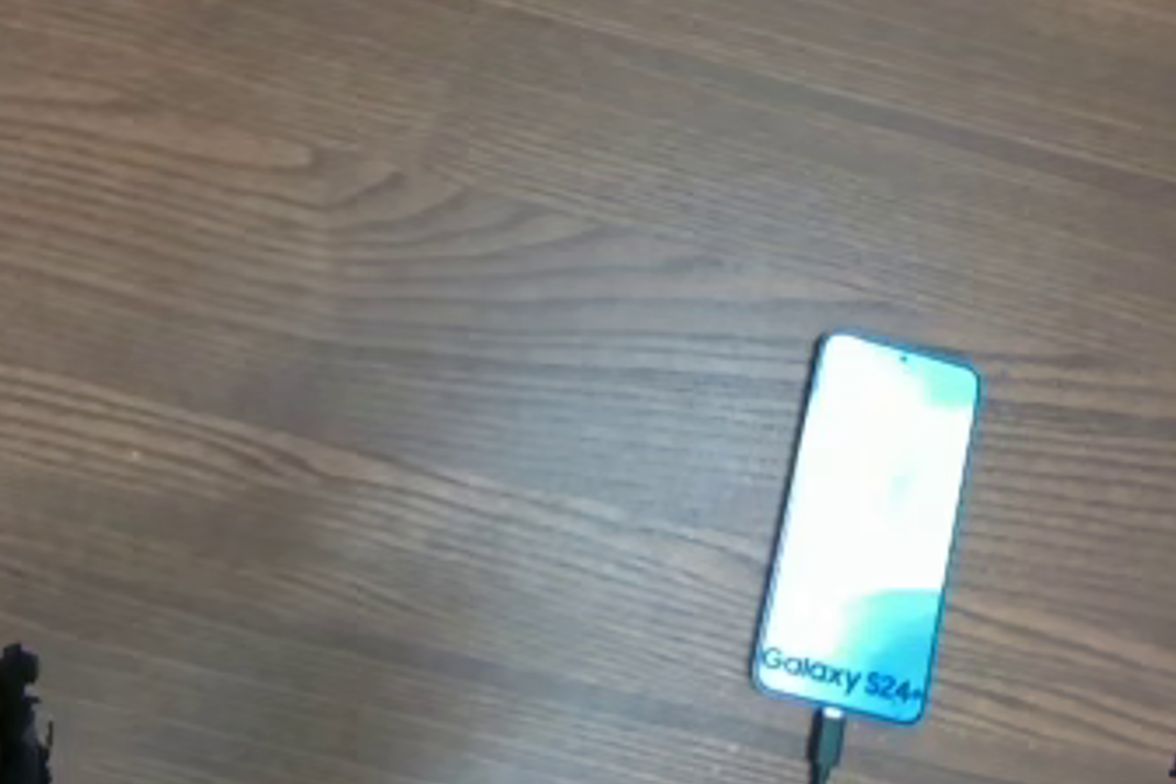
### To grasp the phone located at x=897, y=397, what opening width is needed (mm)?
75 mm

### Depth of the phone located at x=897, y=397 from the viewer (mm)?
501 mm

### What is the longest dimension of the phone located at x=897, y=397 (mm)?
156 mm

